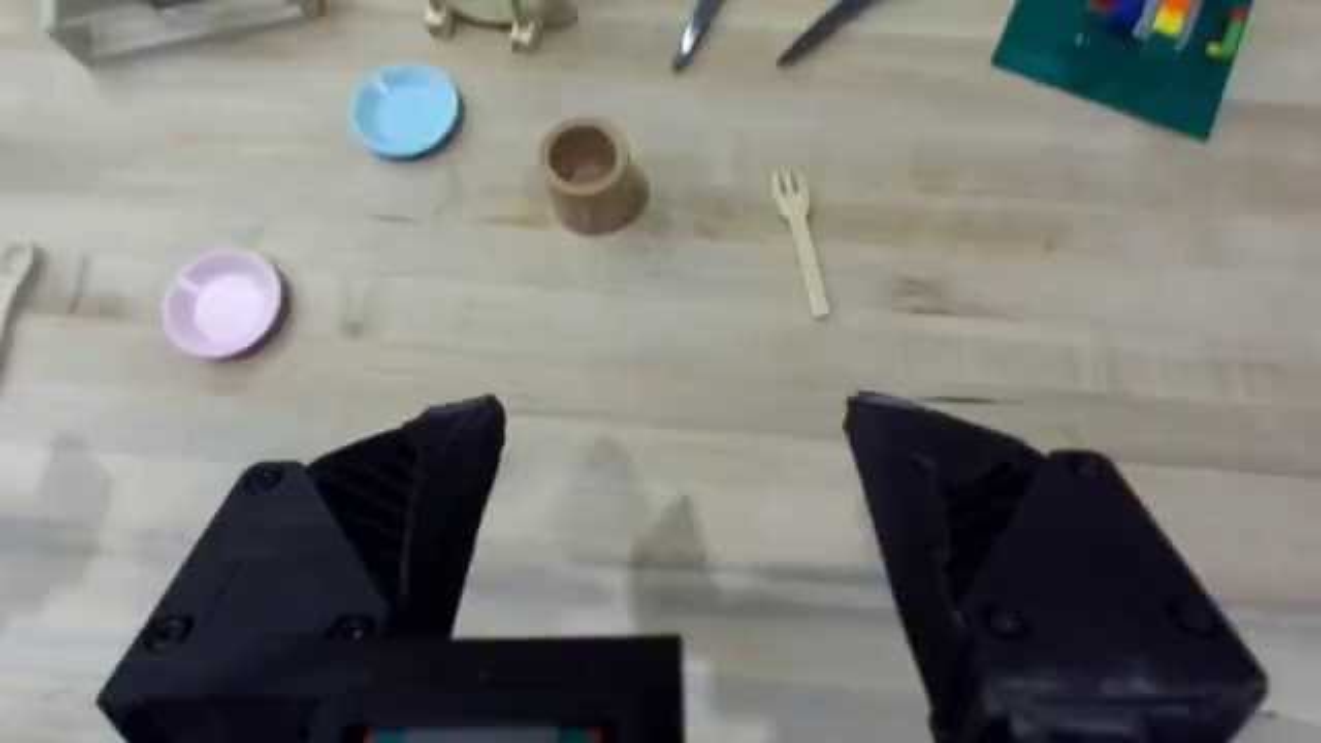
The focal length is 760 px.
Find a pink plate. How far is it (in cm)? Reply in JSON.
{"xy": [223, 304], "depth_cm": 51.5}
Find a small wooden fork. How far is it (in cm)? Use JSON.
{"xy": [801, 236], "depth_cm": 52.3}
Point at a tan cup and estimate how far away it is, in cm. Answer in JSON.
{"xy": [593, 176], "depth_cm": 51.2}
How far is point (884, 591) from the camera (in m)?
0.459
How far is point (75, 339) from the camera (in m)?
0.517
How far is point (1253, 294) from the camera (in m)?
0.506
